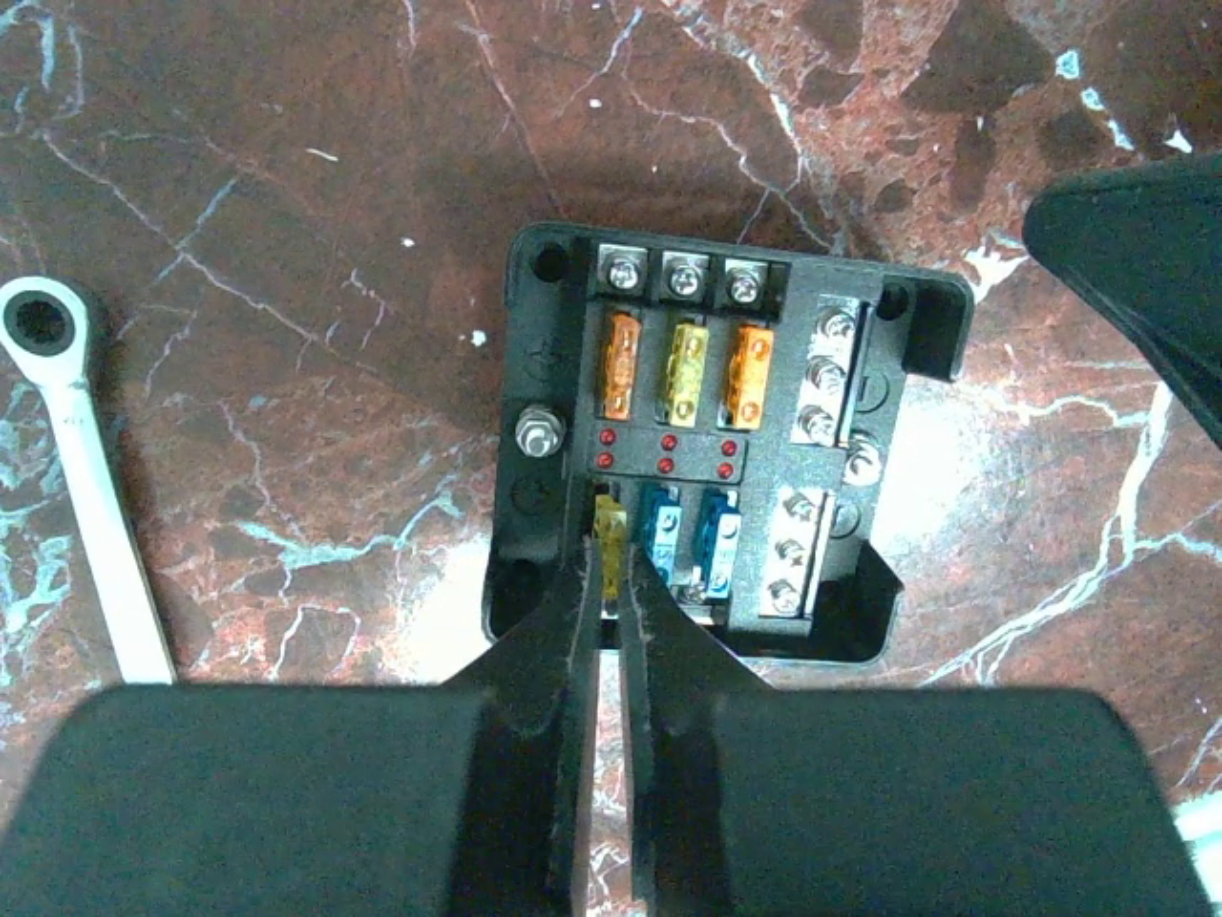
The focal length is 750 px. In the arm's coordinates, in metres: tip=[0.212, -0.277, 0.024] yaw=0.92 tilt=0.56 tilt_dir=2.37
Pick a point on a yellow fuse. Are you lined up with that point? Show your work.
Yellow fuse: pixel (684, 371)
Spot straight below the gripper: (578, 496)
Offset right in the picture ≈ 0.020 m
Offset up in the picture ≈ 0.035 m
Picture right, in the arm's axes = (cos(yaw), sin(yaw)) = (cos(0.92), sin(0.92)) = (0.606, 0.796)
Picture up, in the arm's axes = (-sin(yaw), cos(yaw)) = (-0.796, 0.606)
Move = offset right * picture right + offset up * picture up = 0.020 * (0.606, 0.796) + 0.035 * (-0.796, 0.606) = (-0.016, 0.037) m
Target = tip + move = (0.212, -0.277) + (-0.016, 0.037) = (0.196, -0.240) m
Length of the move = sqrt((-0.016)^2 + 0.037^2) = 0.040 m
Lined up (within 0.02 m)? 0.040 >= 0.02, so no
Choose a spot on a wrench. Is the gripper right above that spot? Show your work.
Wrench: pixel (44, 335)
Spot straight below the gripper: (578, 496)
Offset right in the picture ≈ -0.112 m
Offset up in the picture ≈ 0.041 m
Picture right, in the arm's axes = (cos(yaw), sin(yaw)) = (cos(0.92), sin(0.92)) = (0.606, 0.796)
Picture up, in the arm's axes = (-sin(yaw), cos(yaw)) = (-0.796, 0.606)
Move = offset right * picture right + offset up * picture up = -0.112 * (0.606, 0.796) + 0.041 * (-0.796, 0.606) = (-0.101, -0.064) m
Target = tip + move = (0.212, -0.277) + (-0.101, -0.064) = (0.111, -0.341) m
Length of the move = sqrt((-0.101)^2 + (-0.064)^2) = 0.120 m
Lined up (within 0.02 m)? 0.120 >= 0.02, so no
